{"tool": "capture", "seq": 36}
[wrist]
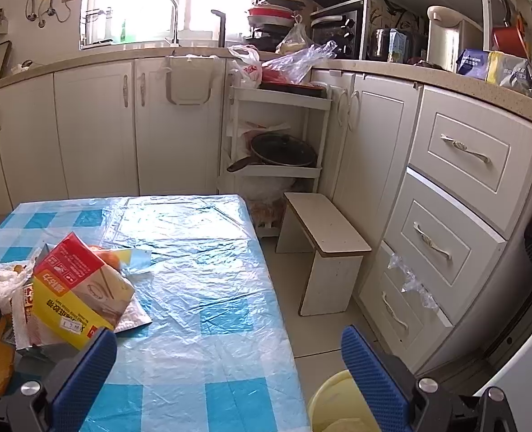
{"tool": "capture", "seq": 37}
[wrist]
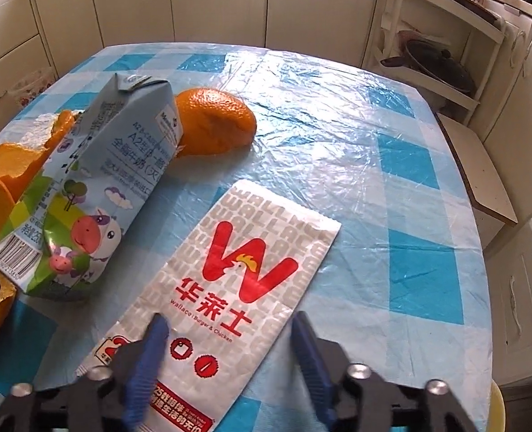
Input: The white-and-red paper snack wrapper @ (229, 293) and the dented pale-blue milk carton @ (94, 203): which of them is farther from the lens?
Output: the white-and-red paper snack wrapper
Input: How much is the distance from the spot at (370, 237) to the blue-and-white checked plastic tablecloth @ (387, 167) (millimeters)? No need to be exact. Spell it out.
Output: seventy-seven millimetres
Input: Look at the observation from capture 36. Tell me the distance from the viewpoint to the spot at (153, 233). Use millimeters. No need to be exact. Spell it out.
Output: four hundred nine millimetres
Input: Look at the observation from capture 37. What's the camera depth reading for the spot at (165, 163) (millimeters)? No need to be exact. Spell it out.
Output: one hundred forty-two millimetres
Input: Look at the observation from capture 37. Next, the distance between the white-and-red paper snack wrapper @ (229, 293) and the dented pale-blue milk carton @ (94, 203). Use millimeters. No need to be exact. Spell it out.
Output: seventy-seven millimetres
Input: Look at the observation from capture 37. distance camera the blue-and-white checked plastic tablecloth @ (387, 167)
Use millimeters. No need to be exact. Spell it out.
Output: two hundred five millimetres
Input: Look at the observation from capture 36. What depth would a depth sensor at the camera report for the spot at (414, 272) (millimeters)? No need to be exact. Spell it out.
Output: six hundred fourteen millimetres
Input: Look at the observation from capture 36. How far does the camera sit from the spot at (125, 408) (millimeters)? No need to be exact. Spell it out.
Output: one hundred sixty-eight millimetres
